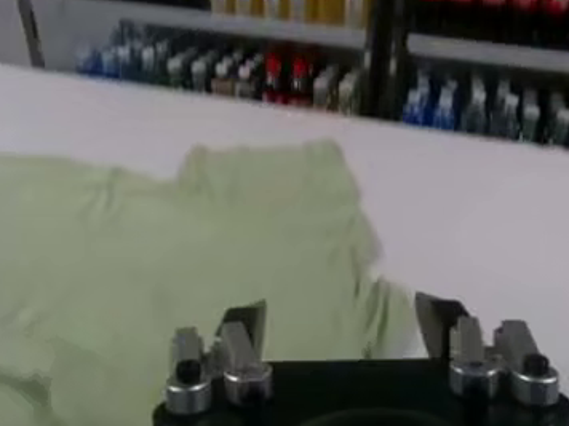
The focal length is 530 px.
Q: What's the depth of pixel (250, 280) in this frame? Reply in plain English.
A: Pixel (250, 280) has a depth from the camera of 0.441 m.
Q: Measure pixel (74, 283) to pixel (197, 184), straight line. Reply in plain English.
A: The vector from pixel (74, 283) to pixel (197, 184) has a length of 0.154 m.
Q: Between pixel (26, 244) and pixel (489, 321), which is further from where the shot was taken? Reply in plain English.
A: Of the pair pixel (489, 321) and pixel (26, 244), the one farther out is pixel (26, 244).
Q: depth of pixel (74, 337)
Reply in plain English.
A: The range from the camera to pixel (74, 337) is 0.395 m.
